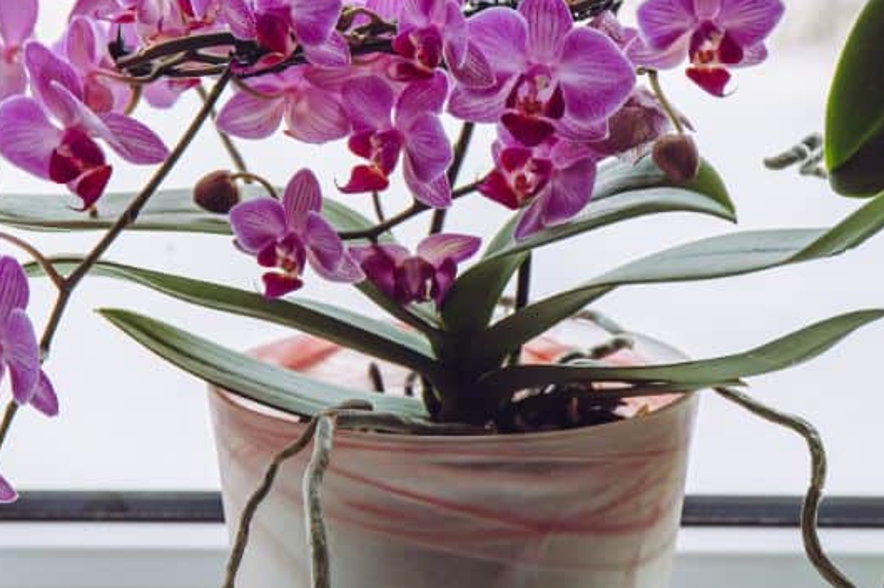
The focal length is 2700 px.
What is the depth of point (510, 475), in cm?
76.8
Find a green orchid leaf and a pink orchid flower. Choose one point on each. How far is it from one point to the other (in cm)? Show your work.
Green orchid leaf: pixel (709, 263), depth ≈ 81.0 cm
Pink orchid flower: pixel (542, 70), depth ≈ 74.7 cm
Gap in the image plane ≈ 8.1 cm
Depth gap = 81.0 − 74.7 = 6.3 cm
Straight-line distance = √(gap in the image plane² + depth gap²) = √(8.1² + 6.3²) = 10.3 cm
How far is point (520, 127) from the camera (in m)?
0.742
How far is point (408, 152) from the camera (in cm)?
75.5
